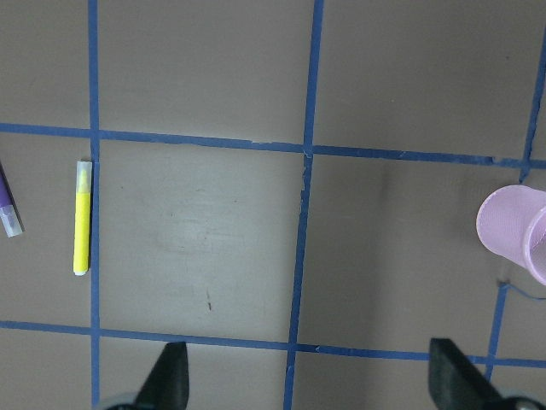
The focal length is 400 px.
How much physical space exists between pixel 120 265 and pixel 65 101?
0.196m

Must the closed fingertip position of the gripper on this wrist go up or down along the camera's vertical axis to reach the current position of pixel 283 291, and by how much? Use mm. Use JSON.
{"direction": "down", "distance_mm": 44}

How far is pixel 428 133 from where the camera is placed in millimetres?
437

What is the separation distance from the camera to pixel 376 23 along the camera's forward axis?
0.420 meters

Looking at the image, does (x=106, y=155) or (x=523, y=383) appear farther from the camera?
(x=523, y=383)

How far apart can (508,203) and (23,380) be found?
610 mm

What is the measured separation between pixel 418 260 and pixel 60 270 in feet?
1.392

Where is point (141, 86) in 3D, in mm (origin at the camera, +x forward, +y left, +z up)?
(436, 148, 132)

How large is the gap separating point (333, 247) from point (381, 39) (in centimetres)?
23.3

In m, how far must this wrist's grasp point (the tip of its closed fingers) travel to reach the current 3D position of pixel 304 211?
0.300

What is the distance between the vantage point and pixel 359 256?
18.22 inches

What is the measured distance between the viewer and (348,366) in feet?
1.596

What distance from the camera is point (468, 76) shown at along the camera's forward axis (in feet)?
1.399

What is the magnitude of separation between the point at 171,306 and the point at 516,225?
0.382m

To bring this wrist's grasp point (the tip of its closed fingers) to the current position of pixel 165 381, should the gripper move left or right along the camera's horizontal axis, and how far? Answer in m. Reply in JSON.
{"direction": "left", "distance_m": 0.045}

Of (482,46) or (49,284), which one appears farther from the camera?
(49,284)

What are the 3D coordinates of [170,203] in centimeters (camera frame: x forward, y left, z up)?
(45.7, 12.1, 0.3)

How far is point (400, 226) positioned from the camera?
17.94 inches

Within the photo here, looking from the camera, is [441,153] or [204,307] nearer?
[441,153]

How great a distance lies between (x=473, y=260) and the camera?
0.460m

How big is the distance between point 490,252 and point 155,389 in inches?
17.56

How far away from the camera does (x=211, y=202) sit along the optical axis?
45.6cm

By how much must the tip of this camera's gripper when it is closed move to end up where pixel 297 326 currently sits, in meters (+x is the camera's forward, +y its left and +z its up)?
(0.319, -0.014, -0.088)

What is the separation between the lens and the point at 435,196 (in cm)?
44.9

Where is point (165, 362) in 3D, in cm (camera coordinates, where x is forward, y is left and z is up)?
(12.8, 3.6, -5.0)
